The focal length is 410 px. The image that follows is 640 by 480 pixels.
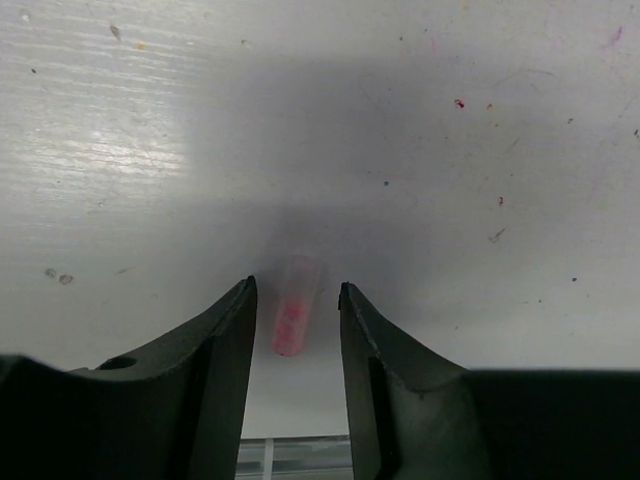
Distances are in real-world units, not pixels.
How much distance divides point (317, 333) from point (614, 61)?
14.7cm

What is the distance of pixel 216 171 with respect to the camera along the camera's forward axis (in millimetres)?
135

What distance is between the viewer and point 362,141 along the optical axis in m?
0.138

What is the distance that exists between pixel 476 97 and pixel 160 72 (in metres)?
0.103

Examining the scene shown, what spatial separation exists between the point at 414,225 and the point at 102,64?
4.56 inches

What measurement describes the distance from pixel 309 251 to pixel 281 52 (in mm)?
68

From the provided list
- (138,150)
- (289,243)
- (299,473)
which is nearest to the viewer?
(138,150)

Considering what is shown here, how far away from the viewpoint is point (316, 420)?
19.0 centimetres

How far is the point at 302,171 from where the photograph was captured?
13.9cm

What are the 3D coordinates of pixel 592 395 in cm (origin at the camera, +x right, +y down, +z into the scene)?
(2.3, 1.3, 3.4)

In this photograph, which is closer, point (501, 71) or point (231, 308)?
point (231, 308)

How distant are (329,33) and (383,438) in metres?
0.112

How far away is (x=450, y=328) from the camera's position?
0.587 ft

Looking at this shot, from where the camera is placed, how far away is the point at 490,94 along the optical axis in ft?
0.455

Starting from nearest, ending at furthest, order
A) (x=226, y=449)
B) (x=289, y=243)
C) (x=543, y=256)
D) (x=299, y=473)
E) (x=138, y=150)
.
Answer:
(x=226, y=449), (x=138, y=150), (x=289, y=243), (x=543, y=256), (x=299, y=473)

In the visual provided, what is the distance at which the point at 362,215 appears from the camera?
0.150 m

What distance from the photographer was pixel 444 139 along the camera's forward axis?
0.468ft

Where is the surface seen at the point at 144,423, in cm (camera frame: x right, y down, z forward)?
(-2.4, 2.5, 5.4)

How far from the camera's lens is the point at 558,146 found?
0.495ft

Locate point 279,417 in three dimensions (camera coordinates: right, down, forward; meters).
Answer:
(-0.019, 0.082, 0.185)

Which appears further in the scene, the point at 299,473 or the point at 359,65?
the point at 299,473

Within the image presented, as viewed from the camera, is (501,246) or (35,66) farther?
(501,246)

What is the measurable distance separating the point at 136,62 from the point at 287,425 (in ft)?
0.527
